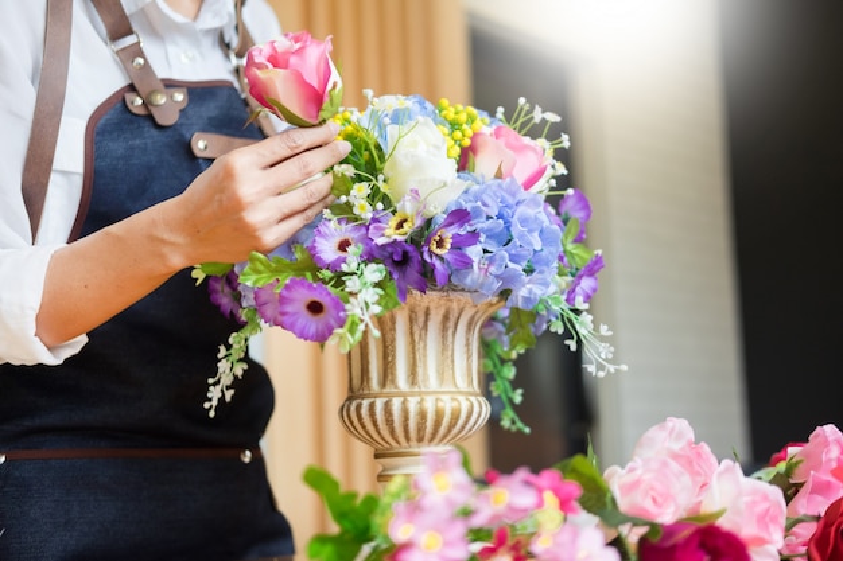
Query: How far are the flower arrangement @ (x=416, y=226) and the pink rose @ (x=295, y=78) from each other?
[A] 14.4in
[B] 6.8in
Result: [B] 6.8in
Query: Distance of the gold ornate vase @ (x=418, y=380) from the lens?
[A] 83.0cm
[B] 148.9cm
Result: [B] 148.9cm
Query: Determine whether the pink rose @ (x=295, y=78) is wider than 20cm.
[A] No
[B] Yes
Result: [A] No
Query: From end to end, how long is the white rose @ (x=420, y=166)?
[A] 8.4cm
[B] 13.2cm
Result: [A] 8.4cm
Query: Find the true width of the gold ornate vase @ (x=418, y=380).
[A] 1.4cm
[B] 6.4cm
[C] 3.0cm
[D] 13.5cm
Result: [D] 13.5cm
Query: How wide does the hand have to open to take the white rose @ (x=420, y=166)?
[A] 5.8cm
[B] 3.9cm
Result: [A] 5.8cm
